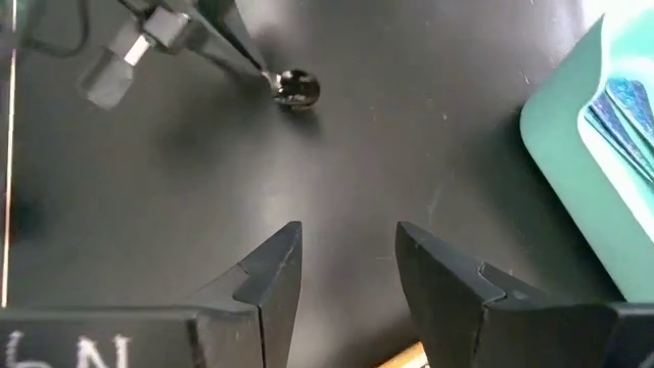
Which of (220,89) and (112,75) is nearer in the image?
(112,75)

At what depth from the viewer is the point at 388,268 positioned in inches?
10.74

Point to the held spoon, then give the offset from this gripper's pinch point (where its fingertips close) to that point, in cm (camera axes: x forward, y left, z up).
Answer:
(297, 88), offset (16.9, 3.3, 9.5)

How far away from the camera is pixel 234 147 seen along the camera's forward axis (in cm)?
29.3

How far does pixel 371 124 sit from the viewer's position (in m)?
0.295

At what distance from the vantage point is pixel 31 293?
0.883ft

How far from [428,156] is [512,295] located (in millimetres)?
239

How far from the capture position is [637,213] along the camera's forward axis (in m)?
0.204

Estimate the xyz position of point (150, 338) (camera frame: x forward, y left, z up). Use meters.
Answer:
(0.033, 0.018, -0.016)

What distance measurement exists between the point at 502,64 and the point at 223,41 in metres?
0.248

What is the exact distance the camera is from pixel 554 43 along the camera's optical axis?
0.310 meters

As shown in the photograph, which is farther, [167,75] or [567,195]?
[167,75]

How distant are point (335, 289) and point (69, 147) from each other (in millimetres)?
265

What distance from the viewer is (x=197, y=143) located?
29.4cm

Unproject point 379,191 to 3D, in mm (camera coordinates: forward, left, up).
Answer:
(285, -47, -10)

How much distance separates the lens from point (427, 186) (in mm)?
285

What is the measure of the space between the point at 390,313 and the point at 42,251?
0.294 metres

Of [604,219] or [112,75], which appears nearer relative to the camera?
[112,75]
